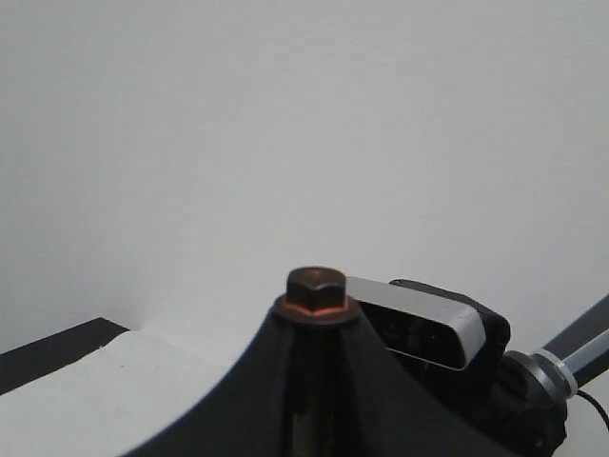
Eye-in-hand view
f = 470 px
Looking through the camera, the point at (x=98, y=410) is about 0.599 metres away.
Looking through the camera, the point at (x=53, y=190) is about 0.841 metres away.
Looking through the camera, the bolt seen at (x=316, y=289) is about 0.102 metres away.
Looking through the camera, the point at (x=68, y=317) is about 0.867 metres away.
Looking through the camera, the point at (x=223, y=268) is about 0.757 metres away.
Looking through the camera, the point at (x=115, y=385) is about 0.665 metres away.
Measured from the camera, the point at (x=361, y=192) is 0.661 metres away.
